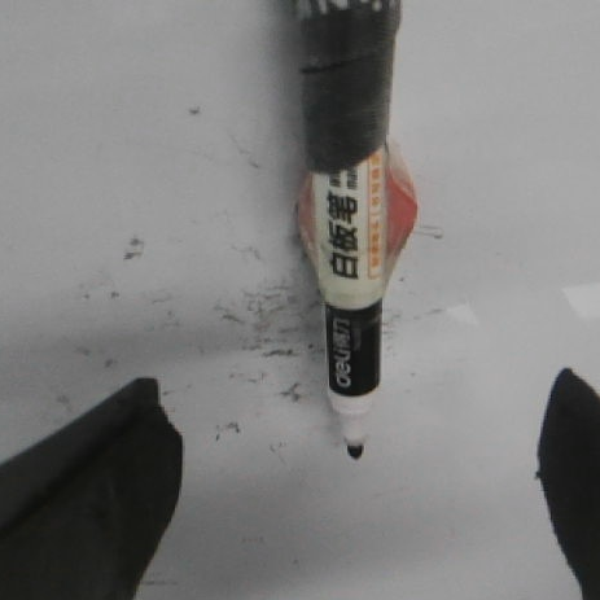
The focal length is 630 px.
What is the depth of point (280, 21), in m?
0.14
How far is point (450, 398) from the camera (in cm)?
20.4
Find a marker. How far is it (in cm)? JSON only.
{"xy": [357, 201], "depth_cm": 13.5}
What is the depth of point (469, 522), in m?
0.24
